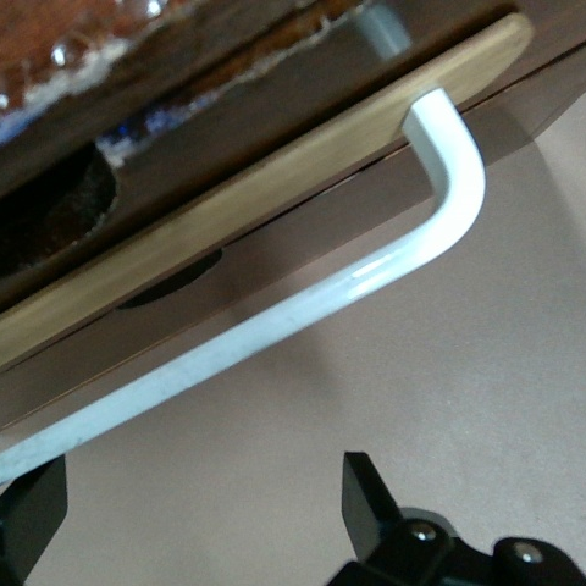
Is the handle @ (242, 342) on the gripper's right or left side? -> Confirmed: right.
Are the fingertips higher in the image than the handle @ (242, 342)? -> No.
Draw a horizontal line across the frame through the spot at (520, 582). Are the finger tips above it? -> Yes.
